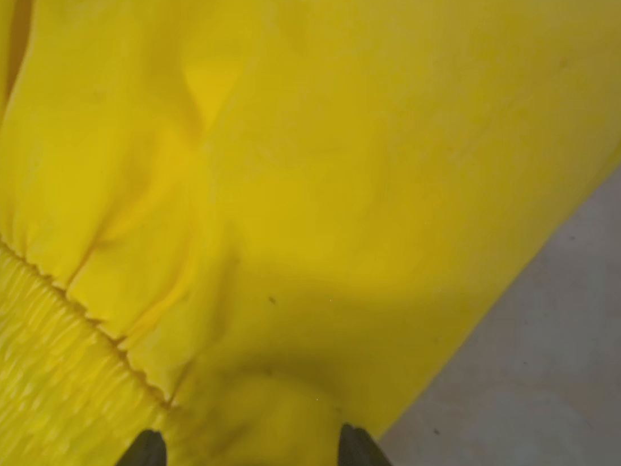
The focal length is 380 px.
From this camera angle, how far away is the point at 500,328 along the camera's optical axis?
125mm

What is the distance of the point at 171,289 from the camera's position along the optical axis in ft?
0.385

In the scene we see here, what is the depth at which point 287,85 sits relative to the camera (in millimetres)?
117

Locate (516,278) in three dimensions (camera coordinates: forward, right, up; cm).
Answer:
(12.4, 5.9, -1.2)

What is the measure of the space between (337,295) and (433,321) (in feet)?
0.096

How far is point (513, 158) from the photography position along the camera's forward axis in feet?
0.383

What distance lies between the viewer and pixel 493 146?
0.116 metres

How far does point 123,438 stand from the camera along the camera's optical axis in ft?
0.361

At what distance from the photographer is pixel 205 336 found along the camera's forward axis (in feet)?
0.374

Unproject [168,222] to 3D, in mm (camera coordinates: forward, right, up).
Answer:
(119, -47, 3)

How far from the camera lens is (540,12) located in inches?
4.55

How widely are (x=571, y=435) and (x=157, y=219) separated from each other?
13.6 centimetres

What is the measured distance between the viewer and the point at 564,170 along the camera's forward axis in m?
0.119

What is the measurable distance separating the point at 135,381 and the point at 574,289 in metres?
0.132

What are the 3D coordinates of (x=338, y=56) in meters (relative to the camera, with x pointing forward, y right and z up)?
(0.117, 0.008, 0.051)

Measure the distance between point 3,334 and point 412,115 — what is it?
5.93 inches

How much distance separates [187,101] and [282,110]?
0.032 metres

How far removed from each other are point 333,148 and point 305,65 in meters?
0.026
